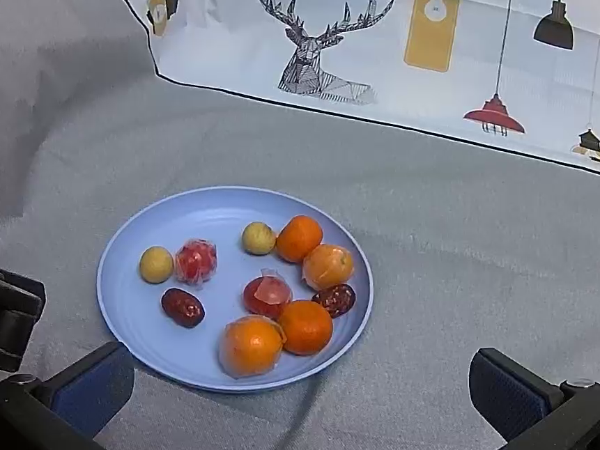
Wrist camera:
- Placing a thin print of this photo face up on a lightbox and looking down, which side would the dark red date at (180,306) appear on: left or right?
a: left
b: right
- a
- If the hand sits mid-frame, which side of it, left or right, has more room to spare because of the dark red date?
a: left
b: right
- b
